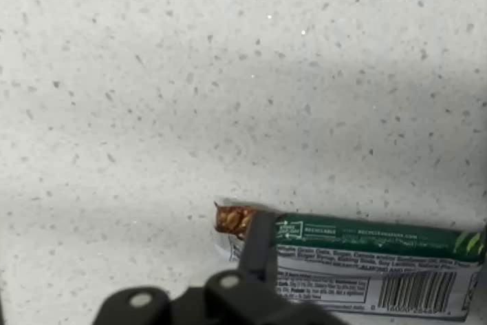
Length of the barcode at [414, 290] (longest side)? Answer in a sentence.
The actual length of the barcode at [414, 290] is close to 3 cm.
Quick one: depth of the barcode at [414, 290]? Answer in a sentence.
The estimated depth of the barcode at [414, 290] from the camera is 23 cm.
